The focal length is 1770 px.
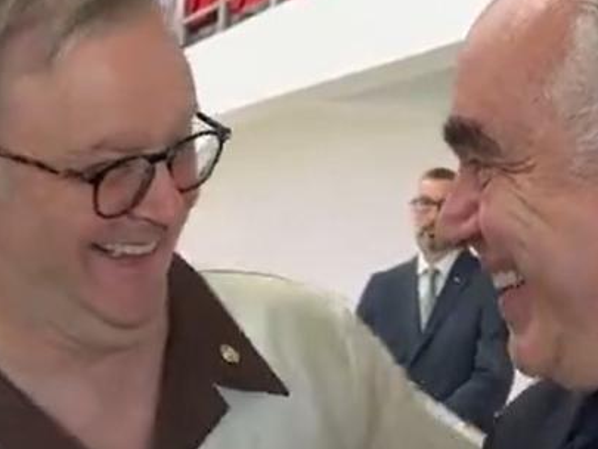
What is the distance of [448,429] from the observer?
1924mm

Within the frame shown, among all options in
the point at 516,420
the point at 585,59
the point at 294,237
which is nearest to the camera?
the point at 585,59

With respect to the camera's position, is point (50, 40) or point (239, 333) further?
point (239, 333)

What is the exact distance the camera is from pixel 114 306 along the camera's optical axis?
1576mm

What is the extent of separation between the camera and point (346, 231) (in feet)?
30.8

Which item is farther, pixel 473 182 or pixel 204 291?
pixel 204 291

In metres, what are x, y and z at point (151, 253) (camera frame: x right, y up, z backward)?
(-0.13, -0.03, -1.56)

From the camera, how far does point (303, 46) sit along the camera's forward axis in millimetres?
7336

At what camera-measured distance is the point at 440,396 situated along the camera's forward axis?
14.8 feet

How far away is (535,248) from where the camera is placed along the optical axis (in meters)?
1.41

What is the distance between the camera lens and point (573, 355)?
1429 mm

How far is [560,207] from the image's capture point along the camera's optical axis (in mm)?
1395

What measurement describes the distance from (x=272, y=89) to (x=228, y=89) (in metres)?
0.67

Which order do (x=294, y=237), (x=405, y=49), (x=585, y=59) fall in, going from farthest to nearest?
(x=294, y=237) → (x=405, y=49) → (x=585, y=59)

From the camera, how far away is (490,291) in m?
4.58

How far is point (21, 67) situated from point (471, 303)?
3145 mm

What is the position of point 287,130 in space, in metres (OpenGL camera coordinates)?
(-0.07, 0.52, -9.88)

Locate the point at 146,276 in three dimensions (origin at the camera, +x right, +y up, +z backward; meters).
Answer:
(-0.13, -0.05, -1.57)

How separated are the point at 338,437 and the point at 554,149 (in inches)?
20.6

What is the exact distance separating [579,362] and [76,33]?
51cm

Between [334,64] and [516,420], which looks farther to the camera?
[334,64]

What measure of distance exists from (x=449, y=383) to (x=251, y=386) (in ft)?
9.13

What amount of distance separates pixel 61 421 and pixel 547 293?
1.66 feet
